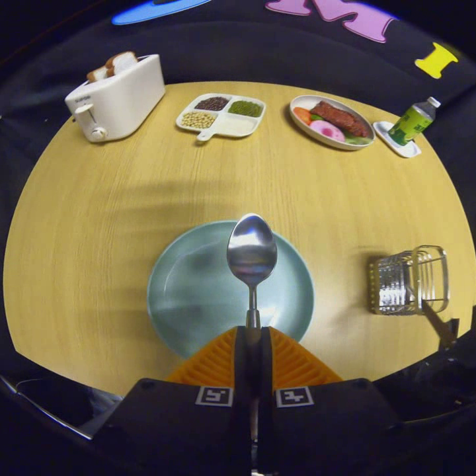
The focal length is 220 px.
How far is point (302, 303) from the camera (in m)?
0.263
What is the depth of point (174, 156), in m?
0.318
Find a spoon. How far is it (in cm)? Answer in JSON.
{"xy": [250, 250], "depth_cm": 15.5}
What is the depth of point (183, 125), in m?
0.325
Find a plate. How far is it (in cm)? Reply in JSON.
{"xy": [198, 296], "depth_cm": 25.4}
